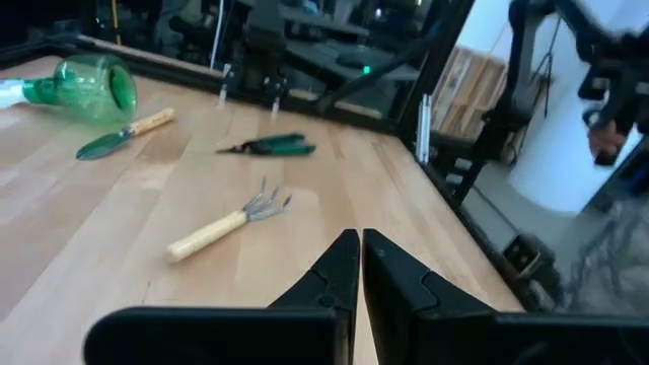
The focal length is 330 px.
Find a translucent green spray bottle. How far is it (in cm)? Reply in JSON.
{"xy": [91, 87], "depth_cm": 40.5}
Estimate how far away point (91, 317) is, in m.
0.228
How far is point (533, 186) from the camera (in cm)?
323.6
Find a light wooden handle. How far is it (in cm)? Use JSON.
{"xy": [186, 246], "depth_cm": 28.5}
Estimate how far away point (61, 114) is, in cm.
43.8
